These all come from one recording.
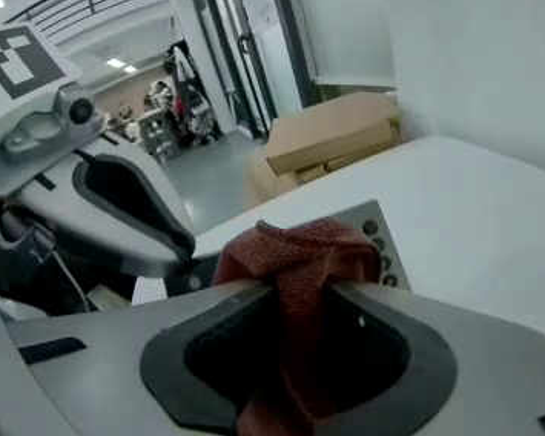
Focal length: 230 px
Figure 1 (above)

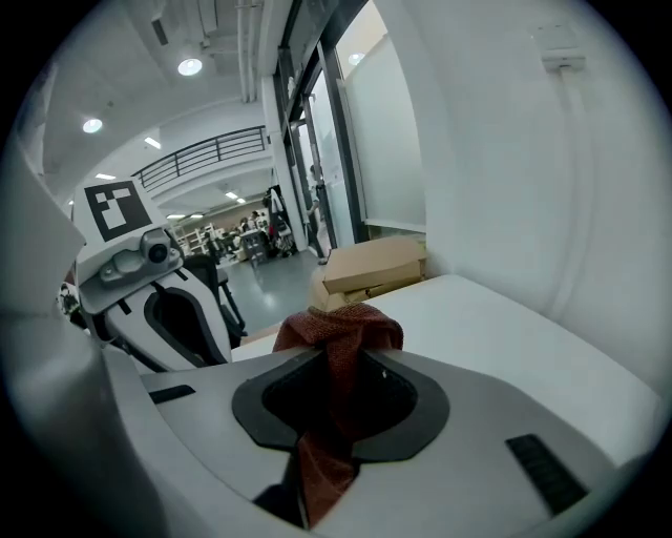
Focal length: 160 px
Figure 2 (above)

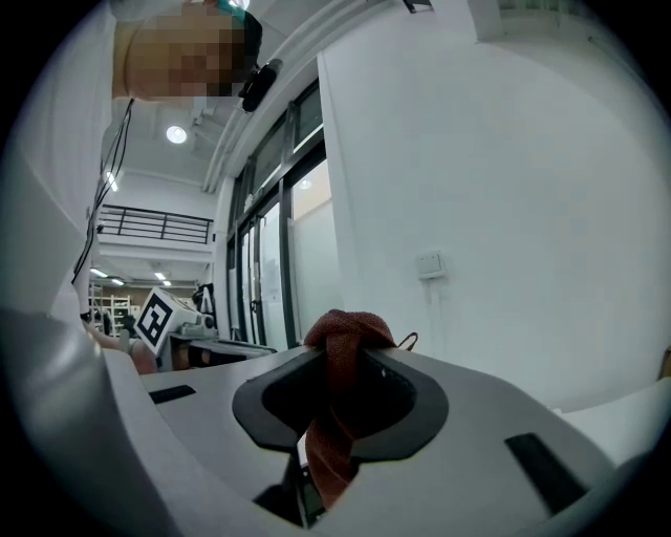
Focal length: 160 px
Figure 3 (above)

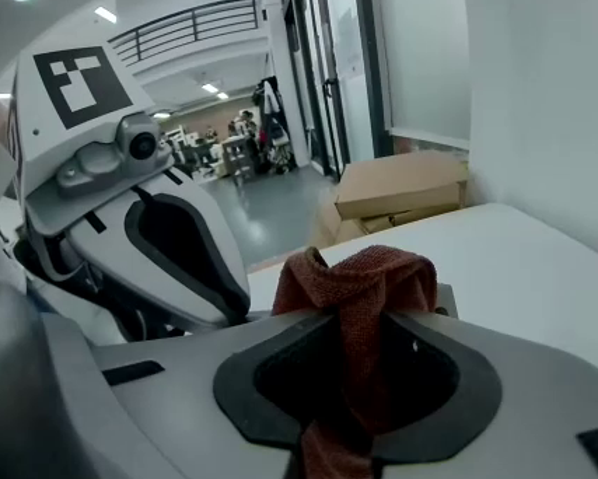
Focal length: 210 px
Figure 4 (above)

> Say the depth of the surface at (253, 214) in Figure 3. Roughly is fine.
89in
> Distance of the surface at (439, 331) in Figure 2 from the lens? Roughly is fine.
9in
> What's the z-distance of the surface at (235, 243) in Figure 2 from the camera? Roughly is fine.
149in
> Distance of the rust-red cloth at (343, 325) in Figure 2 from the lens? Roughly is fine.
4in
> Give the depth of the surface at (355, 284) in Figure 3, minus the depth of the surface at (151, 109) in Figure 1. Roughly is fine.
-110in
